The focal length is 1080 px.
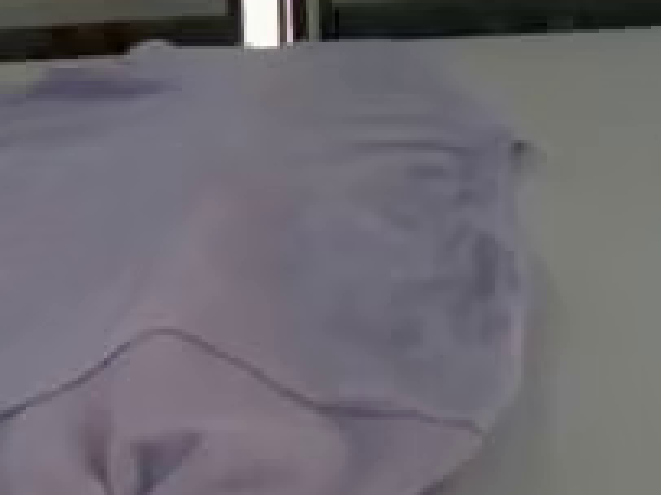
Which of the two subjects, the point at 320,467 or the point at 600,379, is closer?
the point at 320,467

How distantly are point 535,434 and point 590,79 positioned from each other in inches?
12.75

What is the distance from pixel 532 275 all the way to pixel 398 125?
0.156 metres

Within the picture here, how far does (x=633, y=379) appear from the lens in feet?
1.244

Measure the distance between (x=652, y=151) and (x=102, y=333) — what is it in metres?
0.284

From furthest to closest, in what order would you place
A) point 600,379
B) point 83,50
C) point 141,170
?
point 83,50
point 141,170
point 600,379

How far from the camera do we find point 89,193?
0.516 metres

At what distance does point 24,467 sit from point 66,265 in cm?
15.0

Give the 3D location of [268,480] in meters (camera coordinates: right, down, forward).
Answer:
(-0.018, 0.065, 0.303)

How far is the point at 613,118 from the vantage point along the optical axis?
1.910 feet

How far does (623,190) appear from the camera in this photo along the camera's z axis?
20.06 inches

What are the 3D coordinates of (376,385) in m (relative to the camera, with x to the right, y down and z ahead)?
(0.013, 0.044, 0.354)

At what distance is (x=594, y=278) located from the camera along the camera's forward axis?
44.0 centimetres

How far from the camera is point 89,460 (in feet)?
1.028

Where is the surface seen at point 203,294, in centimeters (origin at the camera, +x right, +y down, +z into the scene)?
(-4.8, 1.7, 40.1)

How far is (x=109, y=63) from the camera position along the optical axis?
684 mm

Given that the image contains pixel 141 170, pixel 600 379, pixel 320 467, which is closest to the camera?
pixel 320 467

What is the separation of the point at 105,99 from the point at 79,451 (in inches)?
14.41

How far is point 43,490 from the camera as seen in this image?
0.982 ft

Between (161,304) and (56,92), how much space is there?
308mm

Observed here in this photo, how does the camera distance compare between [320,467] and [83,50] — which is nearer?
[320,467]

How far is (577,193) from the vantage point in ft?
1.665

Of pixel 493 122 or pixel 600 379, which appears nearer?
pixel 600 379
